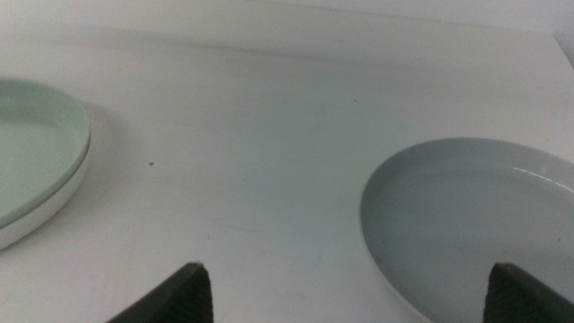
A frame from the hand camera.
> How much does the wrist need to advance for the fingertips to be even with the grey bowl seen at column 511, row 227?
17.6 cm
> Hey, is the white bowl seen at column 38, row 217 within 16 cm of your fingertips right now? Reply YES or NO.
NO
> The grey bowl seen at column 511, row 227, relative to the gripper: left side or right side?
Right
